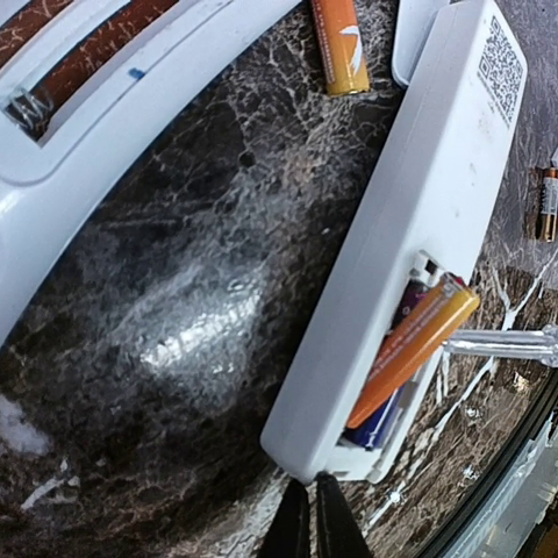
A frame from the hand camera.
Q1. If the items were numbered upward starting from the bottom of the picture, which of the orange battery at pixel 338,29 or the purple battery at pixel 369,435 gets the smaller number?
A1. The purple battery.

Q2. If the image is revealed gradually from the bottom up, which of the orange battery at pixel 338,29 or the purple battery at pixel 369,435 appears first?
A2. The purple battery.

